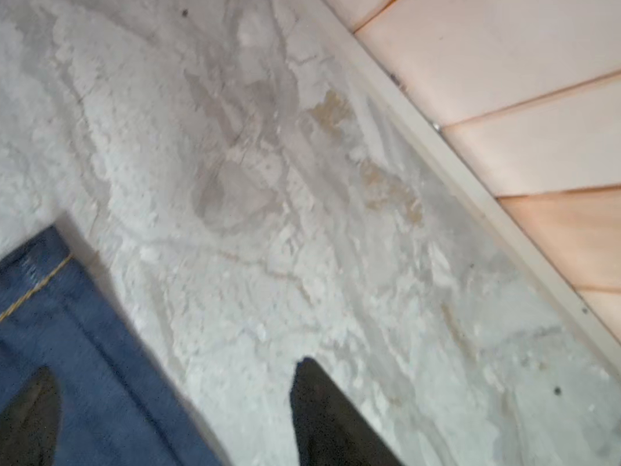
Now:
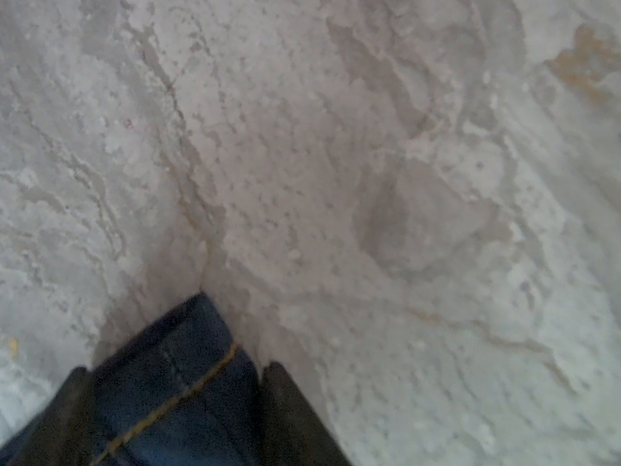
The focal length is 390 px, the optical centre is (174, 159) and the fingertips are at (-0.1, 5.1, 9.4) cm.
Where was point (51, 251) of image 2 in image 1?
out of view
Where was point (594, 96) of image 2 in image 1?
[333, 132]
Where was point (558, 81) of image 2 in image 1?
[315, 121]
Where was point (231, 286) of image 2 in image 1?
[111, 232]
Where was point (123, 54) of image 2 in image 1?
[50, 76]
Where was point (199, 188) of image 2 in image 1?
[94, 168]
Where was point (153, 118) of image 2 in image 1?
[67, 120]
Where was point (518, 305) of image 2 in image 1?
[284, 252]
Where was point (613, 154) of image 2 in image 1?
[342, 166]
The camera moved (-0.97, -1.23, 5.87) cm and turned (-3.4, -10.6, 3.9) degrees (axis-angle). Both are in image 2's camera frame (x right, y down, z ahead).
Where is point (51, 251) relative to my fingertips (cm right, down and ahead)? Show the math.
In image 1: out of view, so can't triangulate
Depth ≈ 10.4 cm
Right of the camera ≈ -3.3 cm
Down from the camera ≈ 2.3 cm
From the fingertips = (right, down, depth) - fingertips = (-3.3, 2.3, 10.4) - (-0.1, 5.1, 9.4) = (-3.2, -2.8, 1.0) cm
Between the fingers? no
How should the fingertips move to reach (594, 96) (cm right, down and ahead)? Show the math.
In image 1: (333, 132)
Lens distortion: small
Corrected for the turn = (333, 132) rotated by (3.4, 10.6, -3.9) degrees = (423, 90)
Disparity in x = 423 - 594 = -171 px
Pixels from centre = 423 - 174 = 249 px
Depth = (focal length × move right - pixels from centre × move ahead) / disparity = (390 × (-0.97) - 249 × 5.87) / (-171) = (-378.3 - 1461.63) / (-171) = -1839.93 / (-171) = 10.8 cm
Right of the camera = (x - centre x) × depth / focal length = (594 - 174) × 10.8 / 390 = 11.6 cm
Down from the camera = (y - centre y) × depth / focal length = (96 - 159) × 10.8 / 390 = -1.7 cm
From the fingertips = (right, down, depth) - fingertips = (11.6, -1.7, 10.8) - (-0.1, 5.1, 9.4) = (11.7, -6.8, 1.4) cm
Between the fingers? no
